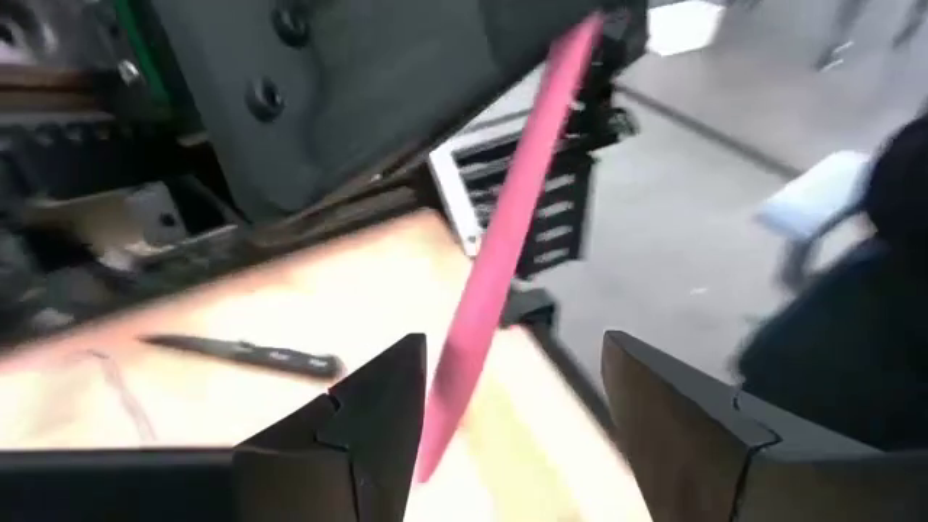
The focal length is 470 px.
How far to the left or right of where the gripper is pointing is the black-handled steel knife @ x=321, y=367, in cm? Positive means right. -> -13.4
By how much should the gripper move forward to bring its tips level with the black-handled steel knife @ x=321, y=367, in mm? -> 245
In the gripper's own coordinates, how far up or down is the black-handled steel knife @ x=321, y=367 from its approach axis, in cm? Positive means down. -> 16.0
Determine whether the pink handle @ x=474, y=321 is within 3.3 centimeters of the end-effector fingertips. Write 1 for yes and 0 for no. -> 1
